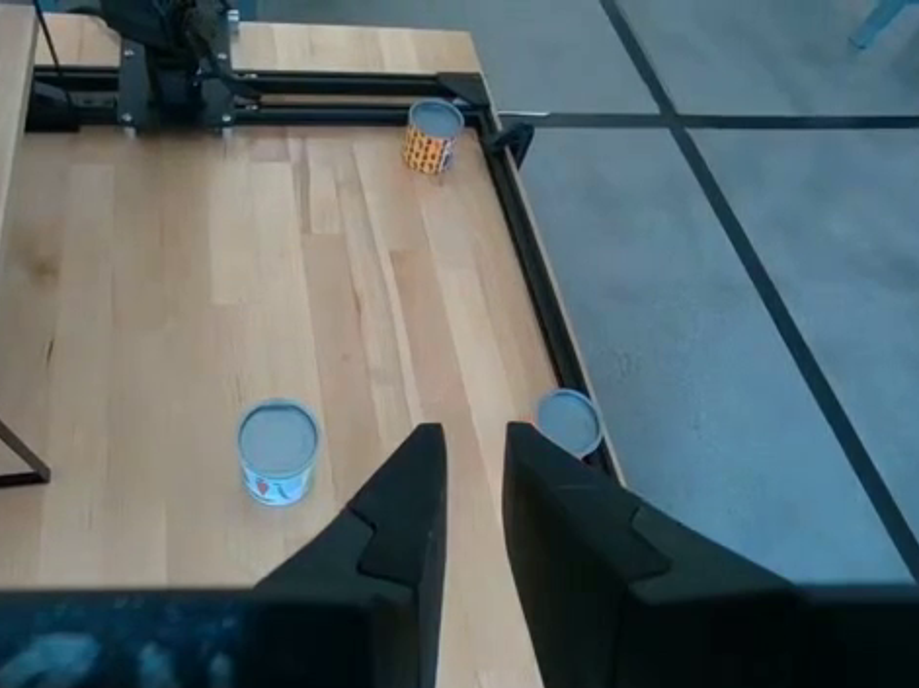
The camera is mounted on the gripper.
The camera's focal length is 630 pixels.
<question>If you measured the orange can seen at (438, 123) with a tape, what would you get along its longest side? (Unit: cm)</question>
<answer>8.3 cm</answer>
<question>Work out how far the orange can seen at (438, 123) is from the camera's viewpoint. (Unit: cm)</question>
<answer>72.9 cm</answer>
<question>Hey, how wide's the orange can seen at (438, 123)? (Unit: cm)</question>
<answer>5.6 cm</answer>
